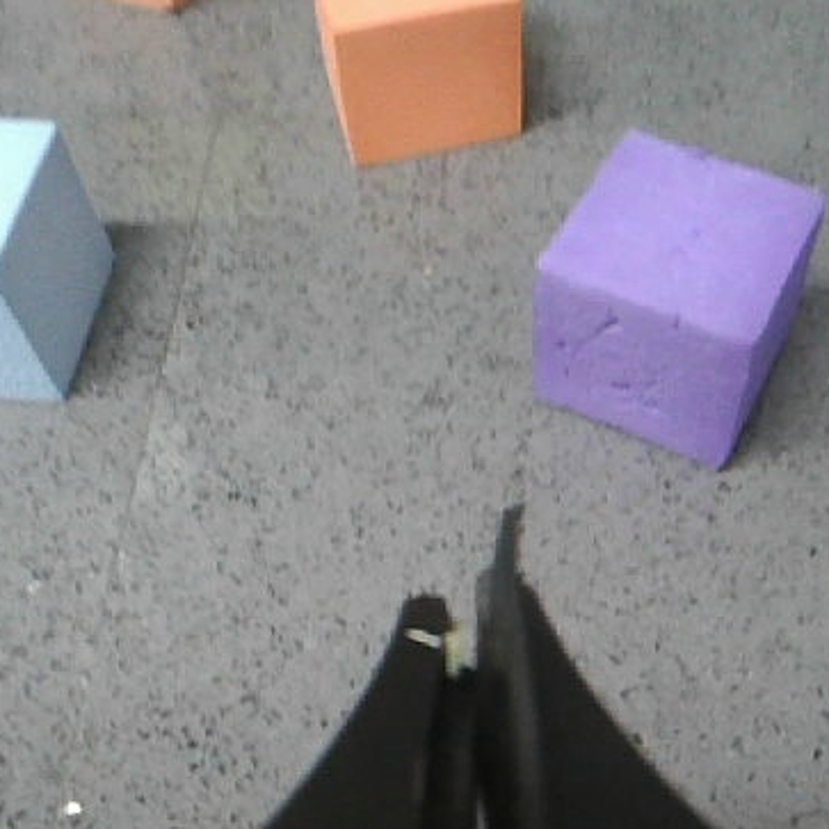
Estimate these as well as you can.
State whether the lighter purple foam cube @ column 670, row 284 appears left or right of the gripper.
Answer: right
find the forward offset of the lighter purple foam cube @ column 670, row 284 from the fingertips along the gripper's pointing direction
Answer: 171 millimetres
